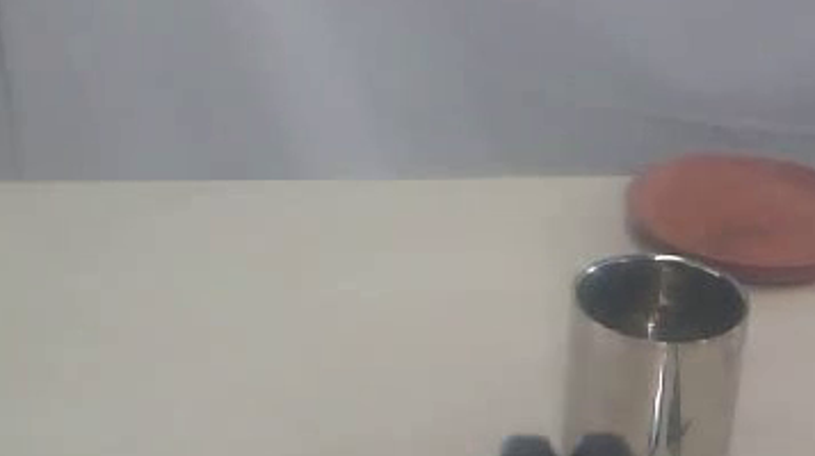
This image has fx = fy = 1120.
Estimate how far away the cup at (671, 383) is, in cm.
41.8
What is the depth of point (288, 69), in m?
1.032
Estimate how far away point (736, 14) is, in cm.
109.5
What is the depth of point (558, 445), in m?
0.478
